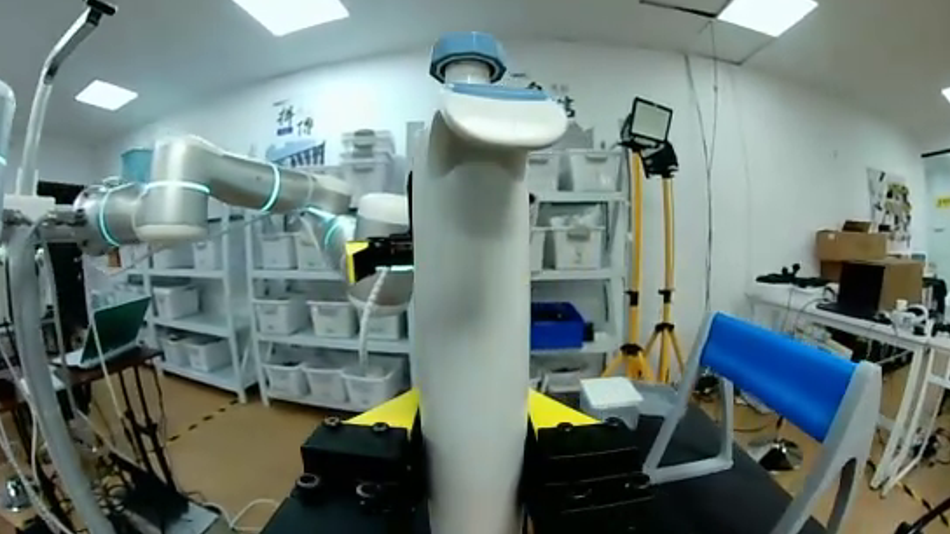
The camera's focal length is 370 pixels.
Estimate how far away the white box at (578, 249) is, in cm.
201.0
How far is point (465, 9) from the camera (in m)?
2.017
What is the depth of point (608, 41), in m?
2.320
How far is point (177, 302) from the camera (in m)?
2.316
